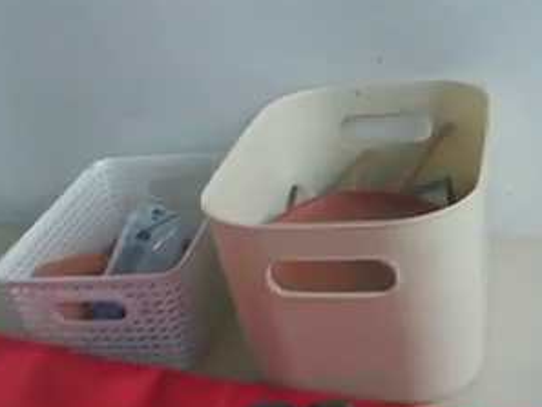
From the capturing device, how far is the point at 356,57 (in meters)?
0.721

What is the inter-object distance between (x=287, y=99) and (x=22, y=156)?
31.3cm

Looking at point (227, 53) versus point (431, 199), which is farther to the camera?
point (227, 53)

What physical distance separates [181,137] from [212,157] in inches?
1.70

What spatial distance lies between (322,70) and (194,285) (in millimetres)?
219

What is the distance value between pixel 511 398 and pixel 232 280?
0.632 ft

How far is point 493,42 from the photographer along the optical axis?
67.6 cm

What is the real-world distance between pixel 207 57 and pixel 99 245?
0.191m

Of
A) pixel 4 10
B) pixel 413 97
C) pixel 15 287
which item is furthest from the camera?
pixel 4 10

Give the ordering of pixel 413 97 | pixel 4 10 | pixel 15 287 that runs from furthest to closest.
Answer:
pixel 4 10 → pixel 413 97 → pixel 15 287

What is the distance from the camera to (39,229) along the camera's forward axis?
714mm

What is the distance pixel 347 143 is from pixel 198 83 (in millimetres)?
142

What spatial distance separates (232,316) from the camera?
70.3 centimetres

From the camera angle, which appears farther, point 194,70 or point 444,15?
point 194,70

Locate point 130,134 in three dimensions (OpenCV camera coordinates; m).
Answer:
(-0.130, -0.064, 0.839)

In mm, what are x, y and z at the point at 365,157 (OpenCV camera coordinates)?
(79, -38, 750)

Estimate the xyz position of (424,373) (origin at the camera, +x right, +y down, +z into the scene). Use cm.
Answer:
(9.6, 10.7, 56.2)

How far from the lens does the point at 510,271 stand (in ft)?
2.311

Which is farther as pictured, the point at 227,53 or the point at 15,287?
the point at 227,53

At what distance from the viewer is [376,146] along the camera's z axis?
2.453 ft

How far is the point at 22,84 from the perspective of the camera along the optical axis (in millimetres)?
853

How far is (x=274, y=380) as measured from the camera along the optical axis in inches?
23.59

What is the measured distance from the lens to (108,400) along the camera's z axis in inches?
23.87
